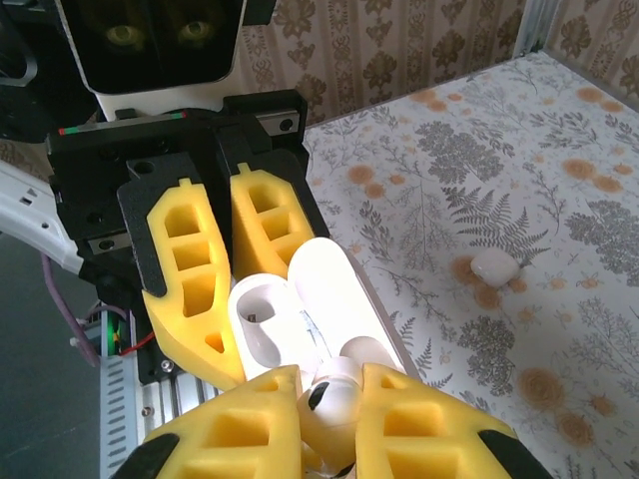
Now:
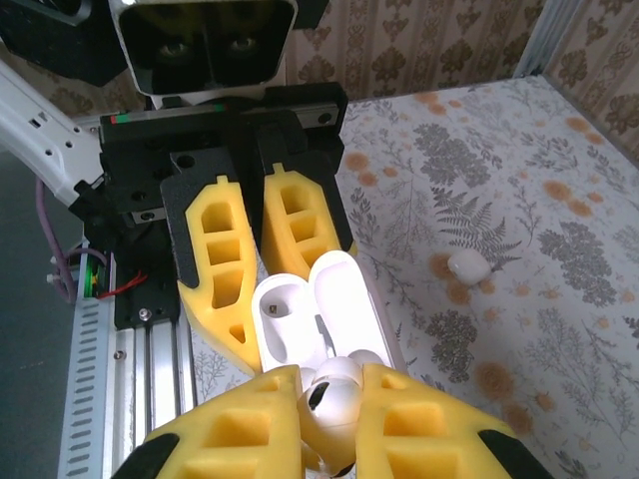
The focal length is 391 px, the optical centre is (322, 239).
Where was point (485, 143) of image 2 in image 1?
[493, 132]
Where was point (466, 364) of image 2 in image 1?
[508, 374]
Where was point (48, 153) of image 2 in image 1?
[45, 226]
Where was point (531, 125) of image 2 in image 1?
[539, 104]
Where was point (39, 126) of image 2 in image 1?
[30, 202]
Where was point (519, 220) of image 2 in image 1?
[542, 207]
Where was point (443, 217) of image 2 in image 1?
[459, 217]
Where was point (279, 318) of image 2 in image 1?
moved
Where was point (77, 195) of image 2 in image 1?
[81, 259]
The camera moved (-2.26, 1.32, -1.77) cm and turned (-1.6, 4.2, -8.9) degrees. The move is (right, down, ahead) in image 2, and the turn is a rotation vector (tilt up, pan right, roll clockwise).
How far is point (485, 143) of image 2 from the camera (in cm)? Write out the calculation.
In image 1: (493, 132)
Lens distortion: small
With the camera's turn undone = (493, 132) rotated by (1.6, -4.2, 8.9) degrees = (476, 149)
Parallax in x = 476 − 485 = -9 px, too small to triangulate
Depth by eye ≈ 64.1 cm
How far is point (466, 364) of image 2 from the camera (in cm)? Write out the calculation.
In image 1: (508, 374)
Lens distortion: small
With the camera's turn undone = (508, 374) rotated by (1.6, -4.2, 8.9) degrees = (451, 382)
Parallax in y = 382 − 364 = 18 px
Pixels from centre = 382 − 239 = 143 px
Depth = (focal length × move down − pixels from centre × move ahead) / parallax = (391 × 1.32 − 143 × (-1.77)) / 18 = (516.12 − (-253.11)) / 18 = 769.23 / 18 = 42.7 cm
